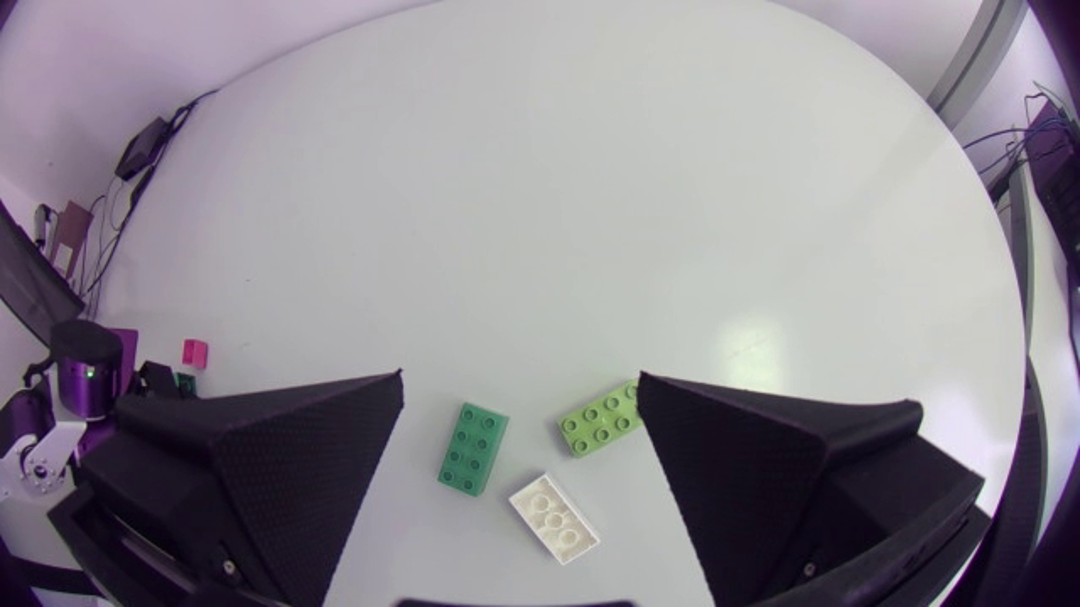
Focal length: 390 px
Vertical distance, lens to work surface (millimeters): 281
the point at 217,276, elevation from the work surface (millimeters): 0
